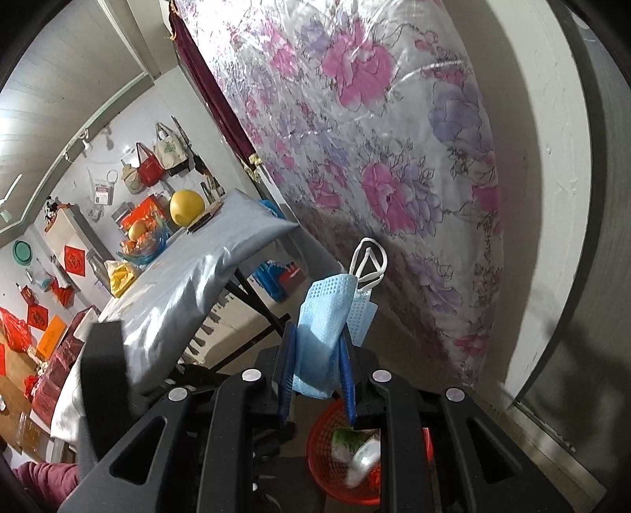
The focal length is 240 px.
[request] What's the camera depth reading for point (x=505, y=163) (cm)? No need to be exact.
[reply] 17
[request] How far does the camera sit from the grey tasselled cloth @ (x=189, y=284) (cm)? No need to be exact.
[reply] 27
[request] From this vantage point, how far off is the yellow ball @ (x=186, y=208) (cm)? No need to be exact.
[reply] 72
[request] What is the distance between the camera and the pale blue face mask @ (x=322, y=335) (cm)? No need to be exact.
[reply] 12
